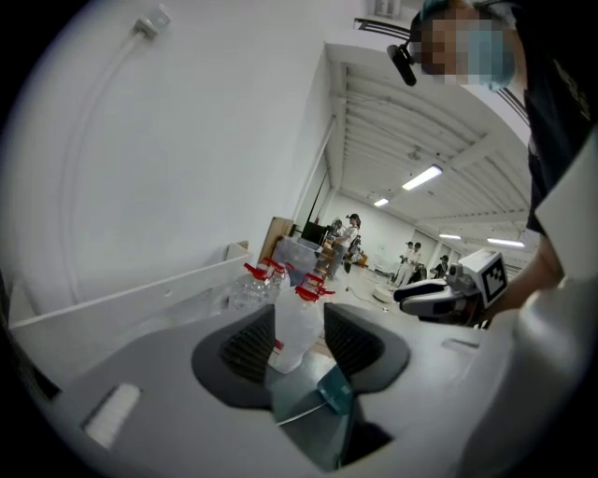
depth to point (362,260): 5406 mm
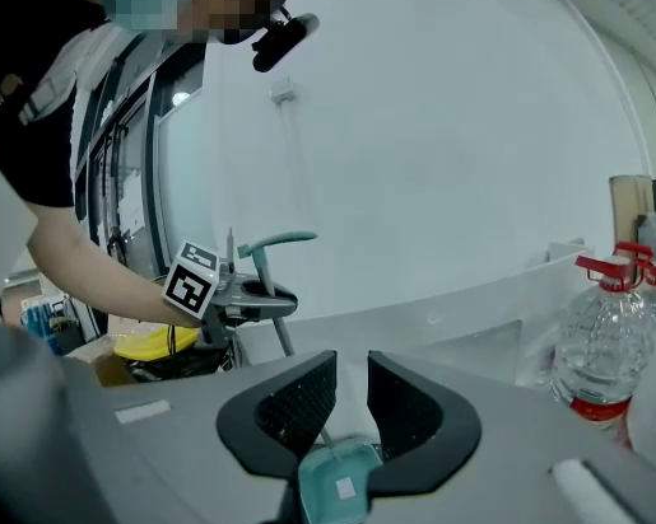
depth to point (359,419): 477 mm
